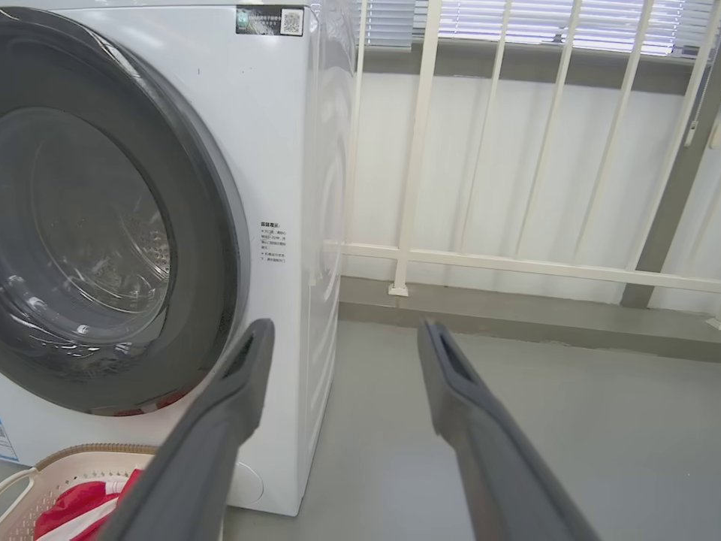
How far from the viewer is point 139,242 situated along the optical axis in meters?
0.473

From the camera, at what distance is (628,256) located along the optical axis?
4.277 feet

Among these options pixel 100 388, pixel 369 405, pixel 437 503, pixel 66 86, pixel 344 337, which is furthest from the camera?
pixel 344 337

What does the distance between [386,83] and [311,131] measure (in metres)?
0.852

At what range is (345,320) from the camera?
1221 millimetres

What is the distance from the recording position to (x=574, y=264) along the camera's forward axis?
1.265 metres

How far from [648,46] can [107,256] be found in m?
1.437

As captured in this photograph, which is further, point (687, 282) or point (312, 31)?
point (687, 282)

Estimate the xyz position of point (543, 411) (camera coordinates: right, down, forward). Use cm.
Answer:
(42.7, 33.1, 89.5)

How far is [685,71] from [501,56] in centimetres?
55.0

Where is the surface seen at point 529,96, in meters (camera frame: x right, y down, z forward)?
(0.508, -0.526, 1.138)

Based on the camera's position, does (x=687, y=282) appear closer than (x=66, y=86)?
No

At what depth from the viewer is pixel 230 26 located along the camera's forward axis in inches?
13.66

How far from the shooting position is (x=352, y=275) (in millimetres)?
1359

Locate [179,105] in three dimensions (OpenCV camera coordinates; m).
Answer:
(-0.179, -0.164, 0.349)

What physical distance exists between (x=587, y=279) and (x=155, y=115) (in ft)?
4.781

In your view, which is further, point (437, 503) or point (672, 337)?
point (672, 337)

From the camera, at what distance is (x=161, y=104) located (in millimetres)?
333

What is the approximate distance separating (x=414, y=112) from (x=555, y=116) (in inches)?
16.13

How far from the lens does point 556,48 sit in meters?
1.062

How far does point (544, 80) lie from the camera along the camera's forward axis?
3.669 feet

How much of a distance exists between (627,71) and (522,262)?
0.623m

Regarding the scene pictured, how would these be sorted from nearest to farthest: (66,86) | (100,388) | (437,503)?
(66,86) < (100,388) < (437,503)
